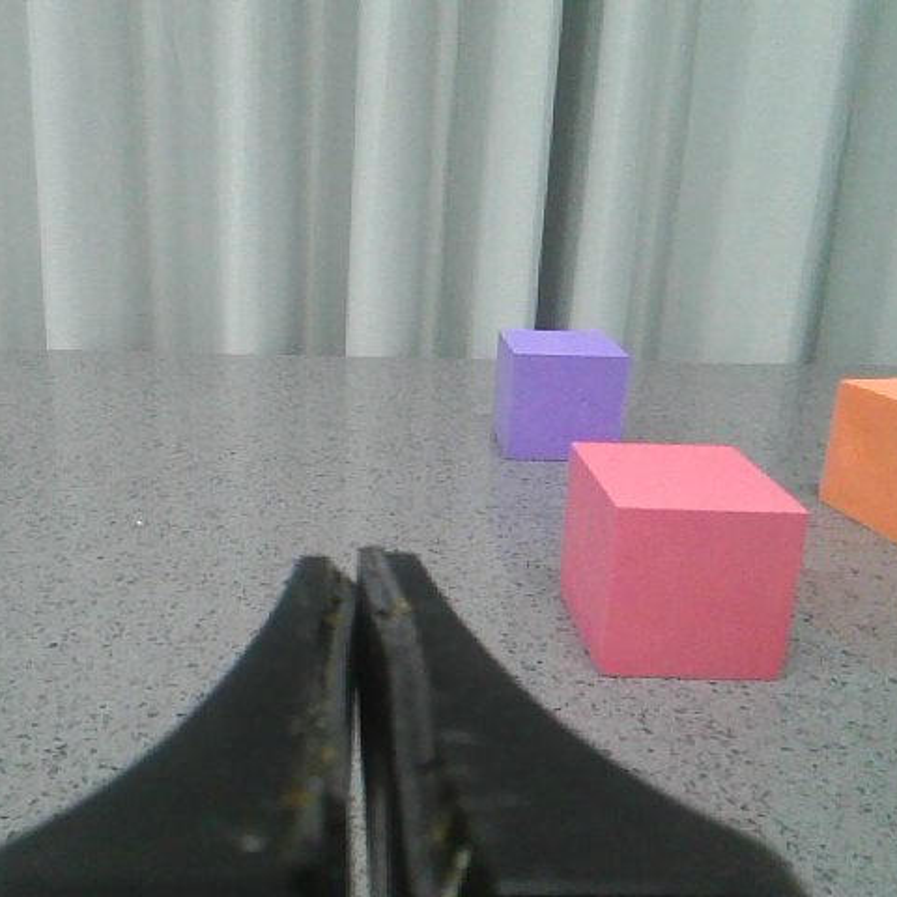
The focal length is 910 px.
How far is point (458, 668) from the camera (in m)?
0.083
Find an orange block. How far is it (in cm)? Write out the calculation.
Position in the image: (888, 438)
Edge pixels: (884, 380), (884, 535)
Size in the image = 535 - 380 = 155 px
Actual size ≈ 7.0 cm
Distance = focal length · actual size / size in the image = 910 · 7.0 / 155 = 41.1 cm
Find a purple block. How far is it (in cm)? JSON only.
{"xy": [561, 378], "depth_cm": 48.0}
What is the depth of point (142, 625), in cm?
32.2
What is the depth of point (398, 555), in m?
0.113
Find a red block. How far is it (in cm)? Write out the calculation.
Position in the image: (681, 537)
Edge pixels: (564, 556), (801, 565)
Size in the image = √((801 - 564)² + (565 - 556)²) = 237 px
Actual size ≈ 8.0 cm
Distance = focal length · actual size / size in the image = 910 · 8.0 / 237 = 30.7 cm
